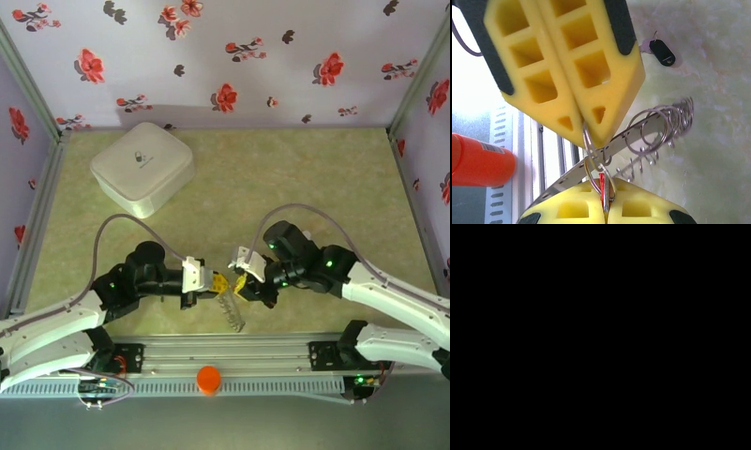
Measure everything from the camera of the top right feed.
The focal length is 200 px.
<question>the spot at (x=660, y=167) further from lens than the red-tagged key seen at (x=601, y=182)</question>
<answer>yep</answer>
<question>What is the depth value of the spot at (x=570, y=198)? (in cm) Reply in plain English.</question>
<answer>Close to 7.3 cm.</answer>
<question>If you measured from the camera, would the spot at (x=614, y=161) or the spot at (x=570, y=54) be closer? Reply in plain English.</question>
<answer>The spot at (x=570, y=54) is closer to the camera.</answer>
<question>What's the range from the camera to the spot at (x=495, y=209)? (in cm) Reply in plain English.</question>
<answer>Around 26.9 cm.</answer>
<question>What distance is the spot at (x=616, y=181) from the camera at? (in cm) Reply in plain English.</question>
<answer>About 8.6 cm from the camera.</answer>
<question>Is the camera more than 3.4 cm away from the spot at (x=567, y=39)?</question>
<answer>yep</answer>
